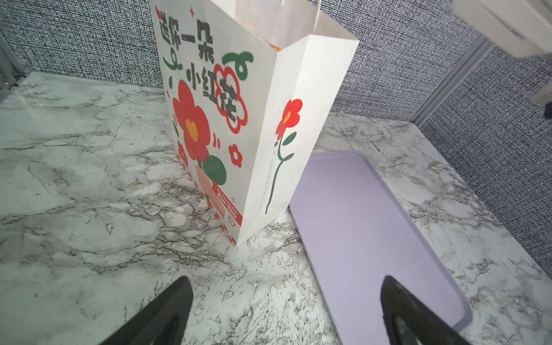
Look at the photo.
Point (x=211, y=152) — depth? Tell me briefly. Maybe 23.1 cm.
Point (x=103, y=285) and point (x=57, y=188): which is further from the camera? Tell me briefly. The farther one is point (x=57, y=188).
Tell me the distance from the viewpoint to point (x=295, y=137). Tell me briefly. 21.4 cm, roughly.
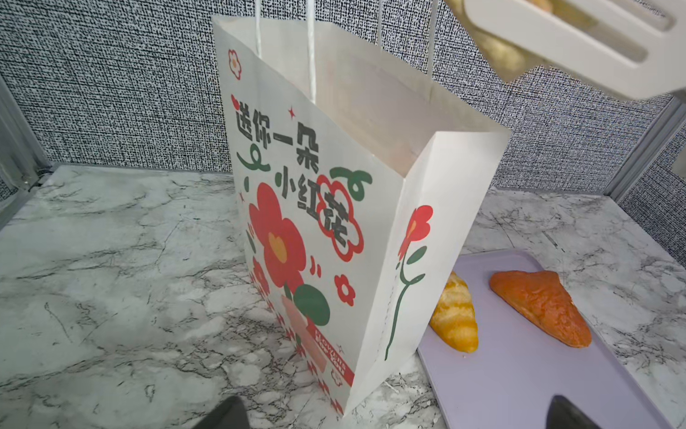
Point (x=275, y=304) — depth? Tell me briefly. Maybe 35.4 cm.
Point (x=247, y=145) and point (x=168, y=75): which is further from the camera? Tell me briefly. The farther one is point (x=168, y=75).
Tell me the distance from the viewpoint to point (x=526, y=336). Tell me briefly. 37.1 cm, roughly.
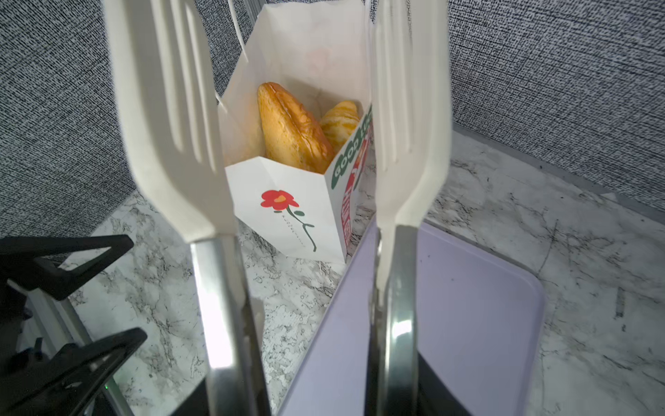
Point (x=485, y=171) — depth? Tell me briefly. Maybe 43.0 cm.
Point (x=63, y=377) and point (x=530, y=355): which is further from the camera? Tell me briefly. The farther one is point (x=530, y=355).
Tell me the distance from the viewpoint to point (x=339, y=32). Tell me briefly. 27.1 cm, roughly.
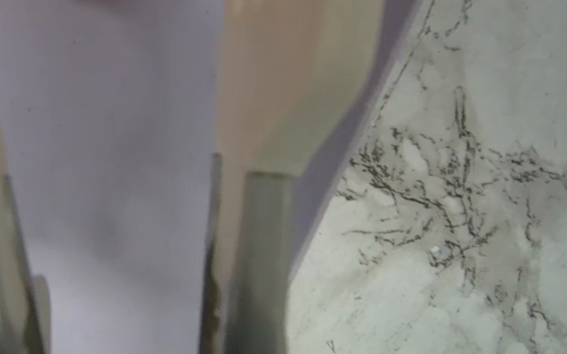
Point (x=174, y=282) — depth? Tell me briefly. Maybe 13.9 cm.
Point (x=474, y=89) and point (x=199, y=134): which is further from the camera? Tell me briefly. The farther one is point (x=474, y=89).
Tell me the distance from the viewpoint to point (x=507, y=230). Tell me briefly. 24.4 cm, roughly.
